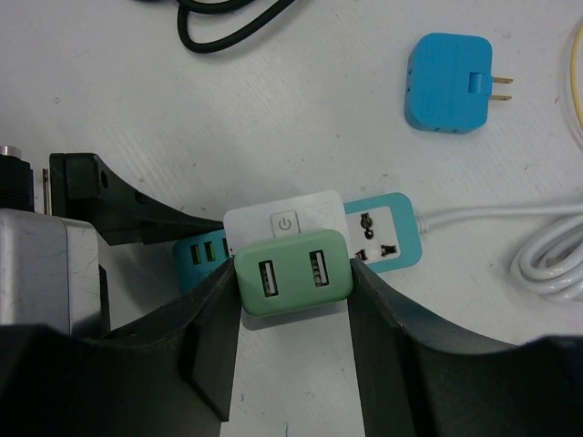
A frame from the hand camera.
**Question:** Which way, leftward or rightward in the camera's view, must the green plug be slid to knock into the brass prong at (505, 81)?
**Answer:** rightward

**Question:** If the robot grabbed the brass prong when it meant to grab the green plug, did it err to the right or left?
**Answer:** right

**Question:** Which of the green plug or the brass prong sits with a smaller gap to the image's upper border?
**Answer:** the brass prong

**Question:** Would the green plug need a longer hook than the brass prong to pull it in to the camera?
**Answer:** no

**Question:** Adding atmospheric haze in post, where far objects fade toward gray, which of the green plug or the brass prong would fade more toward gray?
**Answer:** the brass prong

